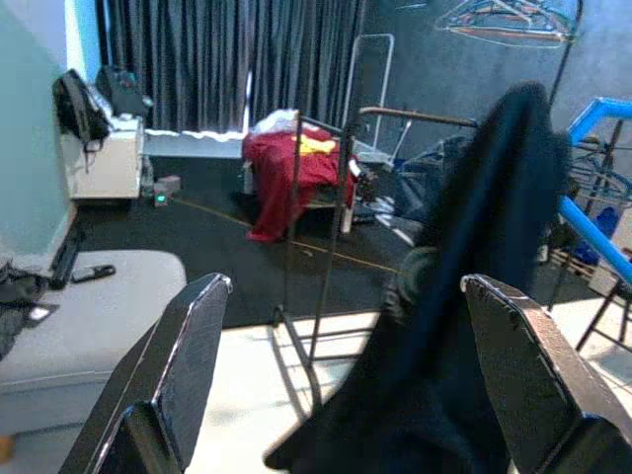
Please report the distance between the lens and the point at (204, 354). Roughly 87 millimetres
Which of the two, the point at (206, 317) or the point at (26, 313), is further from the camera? The point at (26, 313)
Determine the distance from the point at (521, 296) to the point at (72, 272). Roughly 1238 millimetres
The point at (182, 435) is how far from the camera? Roughly 73 millimetres
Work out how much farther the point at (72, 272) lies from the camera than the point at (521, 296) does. Roughly 998 millimetres
